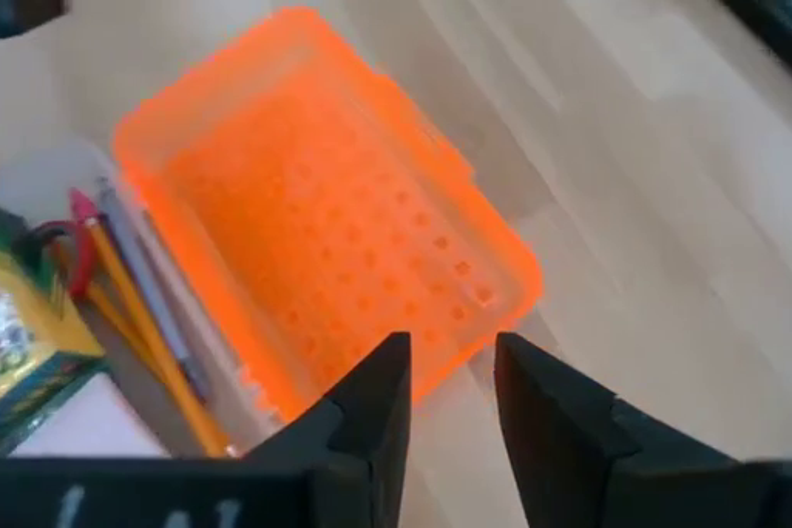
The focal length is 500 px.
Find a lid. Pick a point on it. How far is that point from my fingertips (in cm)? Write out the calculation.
Where the fingertips would meet: pixel (460, 361), depth: about 10.9 cm
Lid: pixel (335, 264), depth: about 27.6 cm
Ahead = object depth - fingertip depth = 27.6 - 10.9 = 16.7 cm
Right of the fingertips: about -5.2 cm
Down from the fingertips: about -2.5 cm
Straight-line distance = sqrt(ahead^2 + right^2 + down^2) = sqrt(16.7^2 + (-5.2)^2 + (-2.5)^2) = 17.7 cm
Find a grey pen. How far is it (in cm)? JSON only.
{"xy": [150, 301], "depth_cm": 26.1}
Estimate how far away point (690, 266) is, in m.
0.281
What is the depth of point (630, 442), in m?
0.062
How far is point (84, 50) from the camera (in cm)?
33.1
